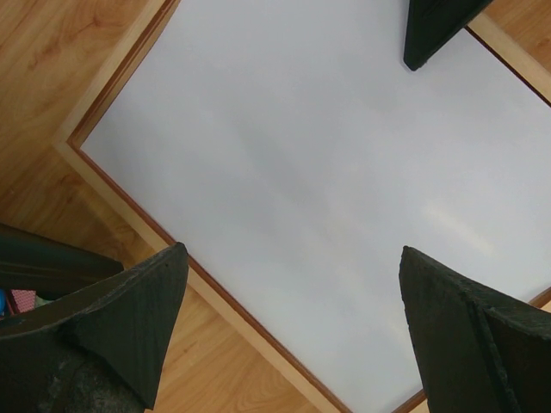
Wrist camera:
1. quick check: the white sheet seen at (307, 158) left or right of the tool tip
right
2. How much more must the gripper move forward for its fingers to be level with the white sheet seen at (307, 158)?
16.7 cm
